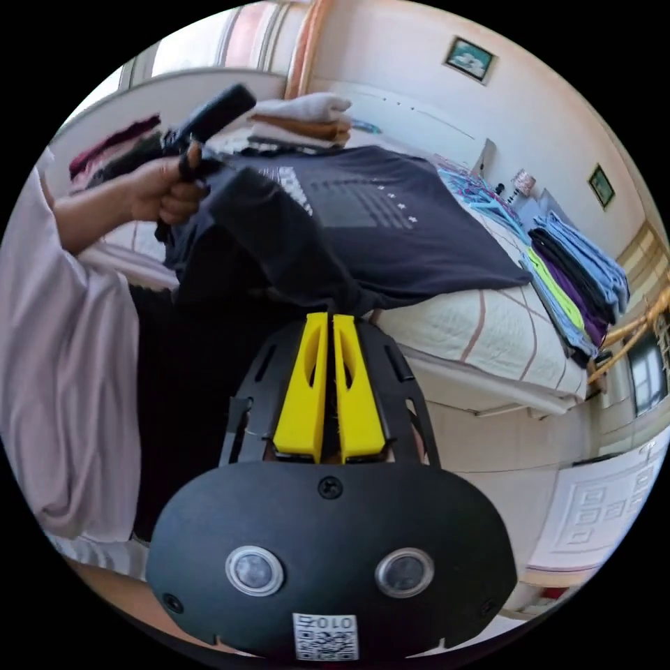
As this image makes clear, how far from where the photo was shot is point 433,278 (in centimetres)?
26.8

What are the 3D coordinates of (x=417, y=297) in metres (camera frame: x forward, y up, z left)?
(0.260, 0.061, -0.117)

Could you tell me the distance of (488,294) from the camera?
0.299 metres

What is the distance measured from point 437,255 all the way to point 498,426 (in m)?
1.064

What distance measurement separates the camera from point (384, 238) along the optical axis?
0.933 ft

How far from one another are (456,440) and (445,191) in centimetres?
98.8

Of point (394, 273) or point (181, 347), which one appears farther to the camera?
point (394, 273)

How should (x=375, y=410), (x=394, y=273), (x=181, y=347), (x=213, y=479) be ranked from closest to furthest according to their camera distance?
(x=213, y=479) < (x=375, y=410) < (x=181, y=347) < (x=394, y=273)

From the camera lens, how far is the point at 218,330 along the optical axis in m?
0.207

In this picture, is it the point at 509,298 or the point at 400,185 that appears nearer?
the point at 509,298

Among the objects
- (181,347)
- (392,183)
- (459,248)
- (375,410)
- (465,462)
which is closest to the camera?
(375,410)

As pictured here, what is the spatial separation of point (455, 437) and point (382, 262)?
0.872m

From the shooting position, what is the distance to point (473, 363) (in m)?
0.306

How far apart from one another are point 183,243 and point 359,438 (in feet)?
1.258

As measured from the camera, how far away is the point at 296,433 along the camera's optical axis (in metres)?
0.061

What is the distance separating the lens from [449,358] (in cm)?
31.1

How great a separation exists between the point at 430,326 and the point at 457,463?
801mm

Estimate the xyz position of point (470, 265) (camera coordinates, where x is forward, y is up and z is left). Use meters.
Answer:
(0.313, 0.148, -0.266)

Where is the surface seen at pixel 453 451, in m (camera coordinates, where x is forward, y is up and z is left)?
(0.702, -0.499, -0.534)

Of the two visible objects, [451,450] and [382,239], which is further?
[451,450]

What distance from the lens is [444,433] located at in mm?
735

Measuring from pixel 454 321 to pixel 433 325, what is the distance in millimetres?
39

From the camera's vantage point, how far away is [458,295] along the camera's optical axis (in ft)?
0.912
